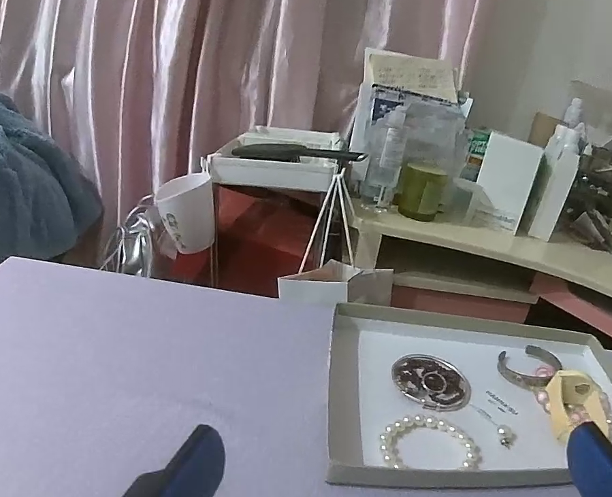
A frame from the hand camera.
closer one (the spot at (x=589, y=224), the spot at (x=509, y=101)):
the spot at (x=589, y=224)
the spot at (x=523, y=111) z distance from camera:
97.7 centimetres
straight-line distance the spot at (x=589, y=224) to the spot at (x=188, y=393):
91.6 centimetres
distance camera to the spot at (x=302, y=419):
29.4 centimetres
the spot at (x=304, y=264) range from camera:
71.3 centimetres
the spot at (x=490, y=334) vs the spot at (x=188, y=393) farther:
the spot at (x=490, y=334)
